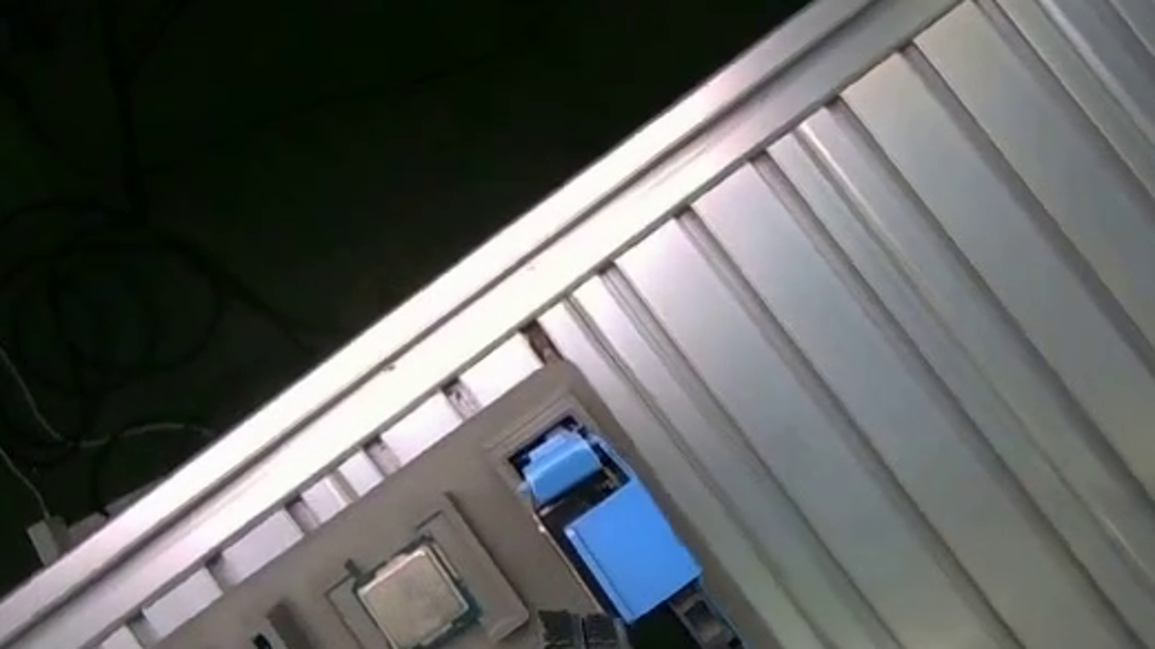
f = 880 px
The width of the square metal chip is 0.03m.
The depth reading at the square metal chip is 0.34m.
